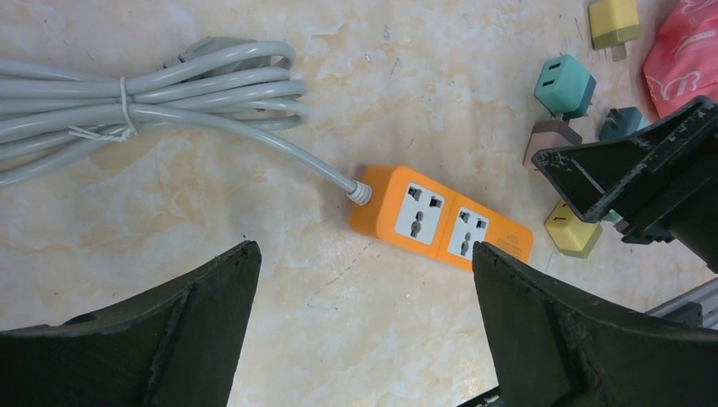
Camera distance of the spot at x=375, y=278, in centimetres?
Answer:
27.1 cm
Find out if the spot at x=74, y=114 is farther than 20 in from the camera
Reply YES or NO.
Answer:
NO
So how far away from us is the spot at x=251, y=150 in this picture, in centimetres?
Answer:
22.5 cm
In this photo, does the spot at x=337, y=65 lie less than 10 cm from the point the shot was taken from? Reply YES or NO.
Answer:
NO
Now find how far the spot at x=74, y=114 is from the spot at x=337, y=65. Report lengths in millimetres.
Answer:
150 mm
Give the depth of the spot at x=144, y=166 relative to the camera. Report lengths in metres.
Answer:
0.200 m
